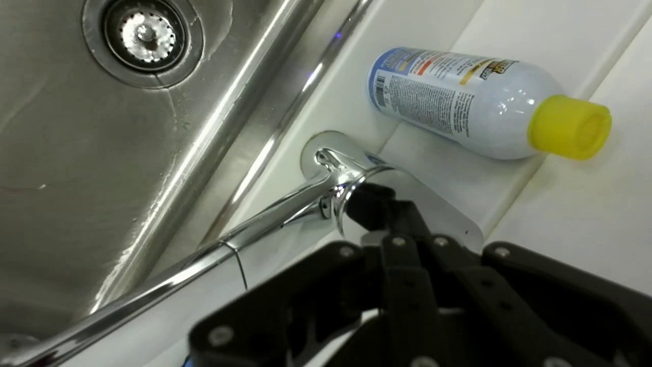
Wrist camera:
Q1. Say the depth of the point at (157, 28).
A1. The depth is 393 mm.

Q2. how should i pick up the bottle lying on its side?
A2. grip it around the middle of its body

Q3. Give the depth of the yellow cap at (569, 127) relative to the camera.
A3. I'd say 204 mm.

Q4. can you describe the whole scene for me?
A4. a stainless steel sink with a round drain is on the left, and a shiny chrome faucet is mounted beside it. a pale bottle with a printed label lies on its side on the white surface to the right. the black gripper reaches in from the bottom, near the faucet.

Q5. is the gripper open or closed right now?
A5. it looks closed, with its dark fingers together near the base of the faucet.

